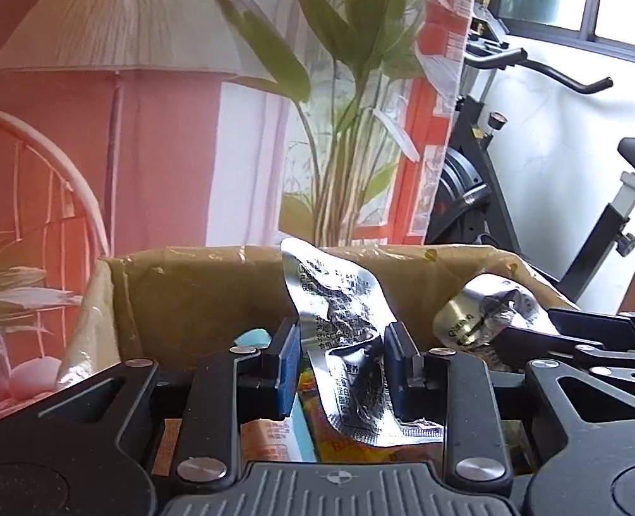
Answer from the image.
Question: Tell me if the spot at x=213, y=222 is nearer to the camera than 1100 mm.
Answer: yes

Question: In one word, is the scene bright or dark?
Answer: Bright

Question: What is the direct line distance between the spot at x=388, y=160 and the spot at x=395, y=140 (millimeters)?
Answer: About 29 mm.

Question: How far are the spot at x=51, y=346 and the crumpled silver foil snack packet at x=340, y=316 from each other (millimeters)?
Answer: They're about 412 mm apart.

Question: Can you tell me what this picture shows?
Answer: A black gripper holds a crumpled silver foil packet over an open box of packaging, with a printed backdrop of a plant and lamp and an exercise bike behind it.

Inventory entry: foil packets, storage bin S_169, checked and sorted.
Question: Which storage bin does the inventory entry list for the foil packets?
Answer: Bin S_169

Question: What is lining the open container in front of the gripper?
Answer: Shiny brown tape or paper

